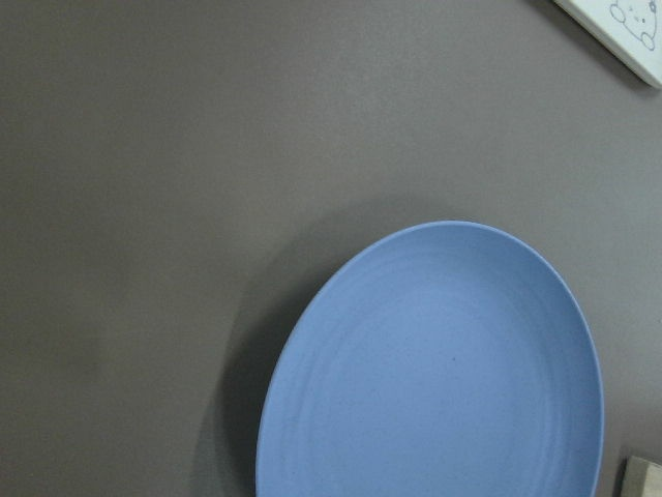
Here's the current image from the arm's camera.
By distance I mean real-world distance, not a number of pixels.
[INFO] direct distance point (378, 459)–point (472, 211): 15.5 cm
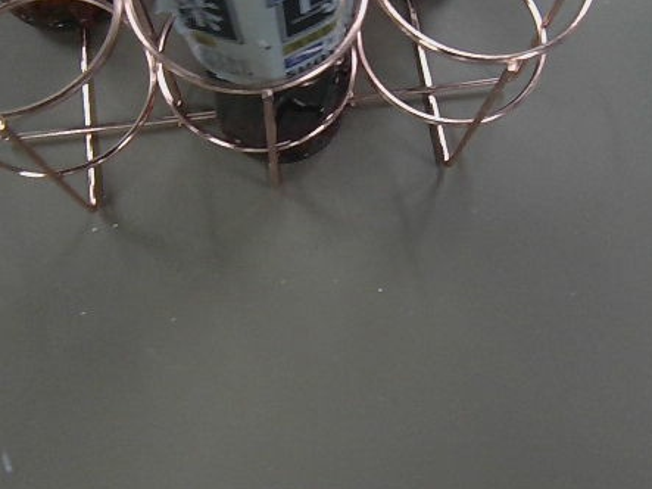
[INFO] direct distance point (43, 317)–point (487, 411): 21.5 cm
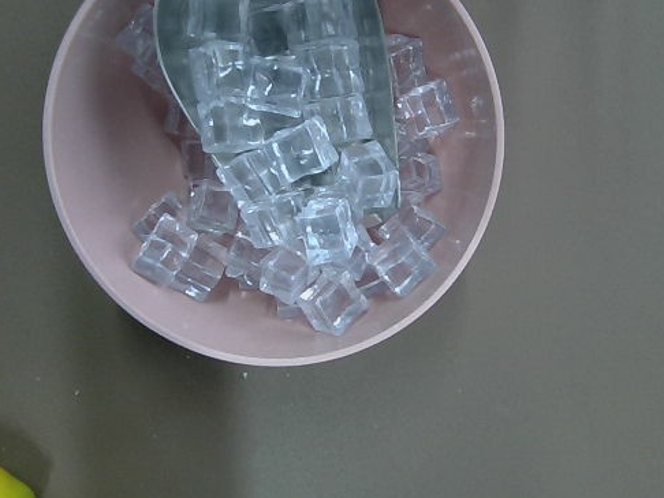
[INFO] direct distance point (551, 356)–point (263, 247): 19.5 cm
